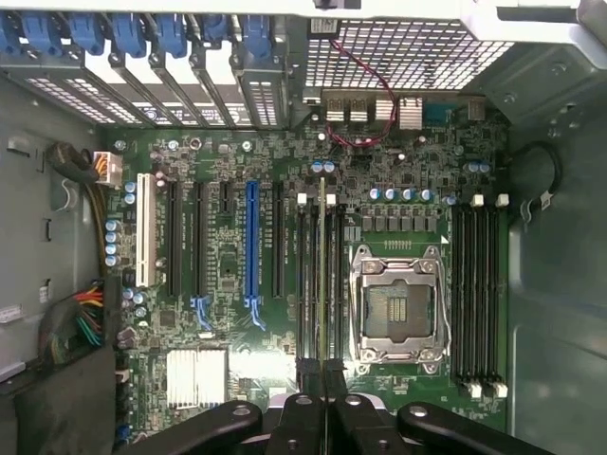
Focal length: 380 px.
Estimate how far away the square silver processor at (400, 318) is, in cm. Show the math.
Physical span ≈ 8.2 cm
Opposite edges: (400, 258), (400, 362)
Span in pixels = 362 − 258 = 104 px
Depth = focal length × physical span ÷ span in pixels = 380 × 8.2 ÷ 104 = 30.0 cm
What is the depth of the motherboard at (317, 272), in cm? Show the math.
Physical span ≈ 30.7 cm
Opposite edges: (121, 276), (506, 269)
Span in pixels = √((506 − 121)² + (276 − 269)²) = 385 px
Depth = focal length × physical span ÷ span in pixels = 380 × 30.7 ÷ 385 = 30.3 cm
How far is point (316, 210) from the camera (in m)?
0.295
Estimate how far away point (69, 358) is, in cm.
23.0
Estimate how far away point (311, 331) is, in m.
0.295
